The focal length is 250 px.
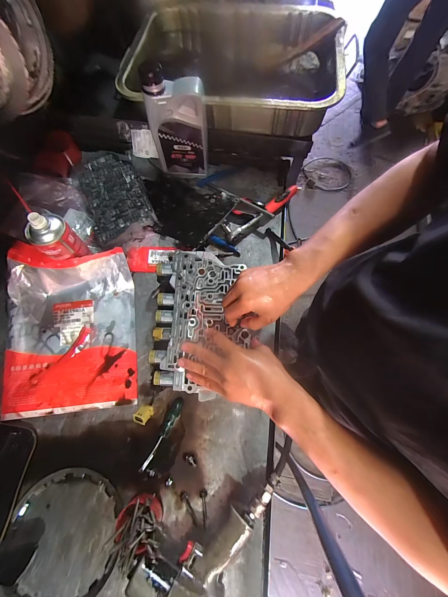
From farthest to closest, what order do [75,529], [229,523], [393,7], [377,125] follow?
[377,125], [393,7], [75,529], [229,523]

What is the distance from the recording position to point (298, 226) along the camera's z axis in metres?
1.521

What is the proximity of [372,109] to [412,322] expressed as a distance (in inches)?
80.04

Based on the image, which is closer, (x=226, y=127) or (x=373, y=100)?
(x=226, y=127)

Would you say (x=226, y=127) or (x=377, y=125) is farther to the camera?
(x=377, y=125)

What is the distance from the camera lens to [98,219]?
589 millimetres

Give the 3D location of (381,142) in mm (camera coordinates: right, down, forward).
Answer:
(1000, -993, 1591)

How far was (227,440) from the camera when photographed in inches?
18.72

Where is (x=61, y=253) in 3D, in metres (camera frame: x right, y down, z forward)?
(-0.293, -0.082, 0.454)

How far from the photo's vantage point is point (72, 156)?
2.080ft

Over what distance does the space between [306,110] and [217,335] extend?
1.605 feet

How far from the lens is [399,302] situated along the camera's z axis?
250 mm

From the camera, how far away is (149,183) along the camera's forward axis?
2.085 ft

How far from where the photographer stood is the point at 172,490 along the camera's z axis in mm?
456

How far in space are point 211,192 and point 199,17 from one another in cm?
49.3

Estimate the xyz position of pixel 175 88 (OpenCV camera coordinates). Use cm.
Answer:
(-8.8, -38.4, 45.9)

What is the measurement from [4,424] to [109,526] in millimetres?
277

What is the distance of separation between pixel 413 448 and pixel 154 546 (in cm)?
38.4

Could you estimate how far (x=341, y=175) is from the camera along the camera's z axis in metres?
1.598

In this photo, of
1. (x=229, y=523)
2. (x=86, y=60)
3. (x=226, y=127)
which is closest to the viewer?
(x=229, y=523)

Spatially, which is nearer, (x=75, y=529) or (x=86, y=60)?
(x=75, y=529)

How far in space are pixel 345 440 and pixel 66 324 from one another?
1.796 feet

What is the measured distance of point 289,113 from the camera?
20.44 inches
